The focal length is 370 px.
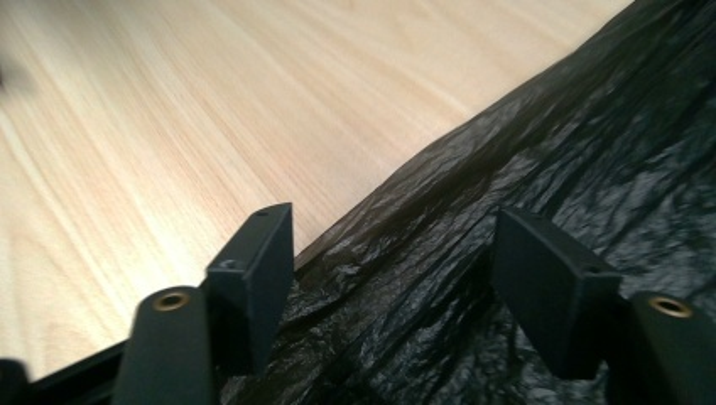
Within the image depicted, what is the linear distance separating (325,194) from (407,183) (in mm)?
30

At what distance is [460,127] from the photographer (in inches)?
5.73

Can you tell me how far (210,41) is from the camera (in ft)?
0.58

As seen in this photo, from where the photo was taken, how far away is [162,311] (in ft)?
0.20

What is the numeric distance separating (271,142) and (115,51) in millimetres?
101

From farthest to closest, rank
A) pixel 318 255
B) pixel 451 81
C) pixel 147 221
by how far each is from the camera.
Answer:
pixel 451 81, pixel 147 221, pixel 318 255

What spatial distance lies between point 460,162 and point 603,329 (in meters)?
0.08

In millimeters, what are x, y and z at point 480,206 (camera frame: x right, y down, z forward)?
(40, 1, 117)

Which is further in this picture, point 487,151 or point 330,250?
point 487,151

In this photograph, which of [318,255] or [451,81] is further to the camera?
[451,81]

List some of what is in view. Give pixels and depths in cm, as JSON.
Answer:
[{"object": "bag", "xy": [541, 194], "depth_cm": 11.5}]

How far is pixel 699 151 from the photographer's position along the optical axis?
0.13 metres

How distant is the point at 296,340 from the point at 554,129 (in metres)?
0.12

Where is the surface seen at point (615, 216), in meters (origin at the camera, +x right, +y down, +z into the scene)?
(0.084, 0.004, 0.119)

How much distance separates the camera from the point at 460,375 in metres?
0.10

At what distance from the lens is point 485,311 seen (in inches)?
3.73

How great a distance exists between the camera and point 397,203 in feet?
0.42

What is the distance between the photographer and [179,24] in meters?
0.18
